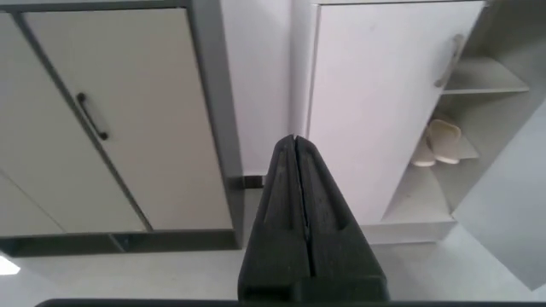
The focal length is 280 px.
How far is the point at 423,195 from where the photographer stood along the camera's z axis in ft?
3.032

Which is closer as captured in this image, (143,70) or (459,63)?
(143,70)

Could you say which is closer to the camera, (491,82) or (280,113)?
(491,82)

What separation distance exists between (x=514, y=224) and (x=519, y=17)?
484mm

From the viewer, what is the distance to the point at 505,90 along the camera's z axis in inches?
23.88

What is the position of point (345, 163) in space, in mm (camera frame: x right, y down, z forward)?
(164, 14, 634)

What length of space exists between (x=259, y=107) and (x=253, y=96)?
42mm

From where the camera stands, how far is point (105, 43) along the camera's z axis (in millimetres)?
424

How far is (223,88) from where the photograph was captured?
644mm

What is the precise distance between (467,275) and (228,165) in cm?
82.8

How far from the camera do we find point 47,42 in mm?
427

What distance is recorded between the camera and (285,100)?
840mm

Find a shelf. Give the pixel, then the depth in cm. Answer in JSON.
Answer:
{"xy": [482, 81], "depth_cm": 62.2}

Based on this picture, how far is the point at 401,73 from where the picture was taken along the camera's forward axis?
471 mm

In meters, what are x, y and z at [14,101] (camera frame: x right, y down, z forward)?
(-0.458, -0.098, 0.505)

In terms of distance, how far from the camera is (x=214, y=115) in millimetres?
527

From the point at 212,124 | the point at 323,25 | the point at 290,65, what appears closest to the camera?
the point at 323,25

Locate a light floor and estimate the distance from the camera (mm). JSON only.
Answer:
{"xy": [171, 273], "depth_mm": 903}

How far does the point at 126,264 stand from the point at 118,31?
0.782 meters
